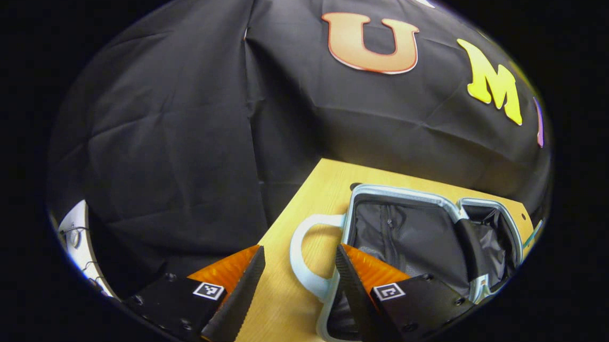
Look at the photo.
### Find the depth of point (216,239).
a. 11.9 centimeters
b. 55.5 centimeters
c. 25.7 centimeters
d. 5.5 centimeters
b

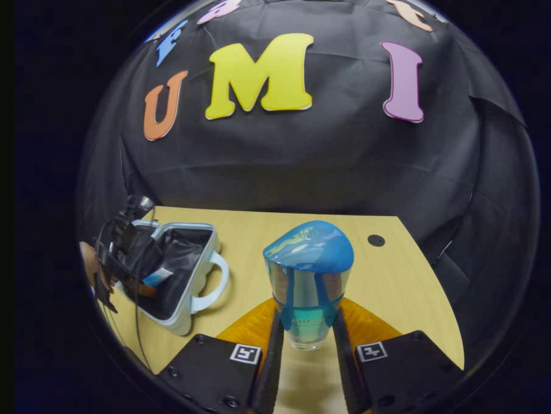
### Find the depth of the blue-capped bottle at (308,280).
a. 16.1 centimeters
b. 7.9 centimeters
b

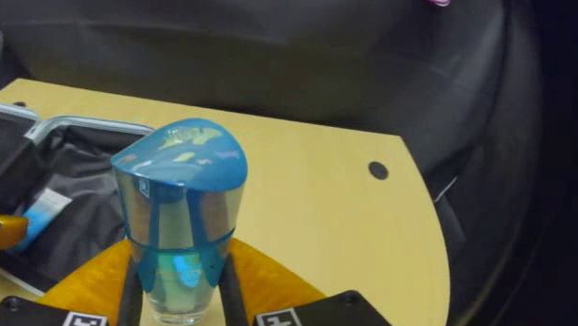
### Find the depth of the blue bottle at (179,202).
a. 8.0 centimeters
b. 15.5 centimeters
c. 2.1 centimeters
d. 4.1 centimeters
a

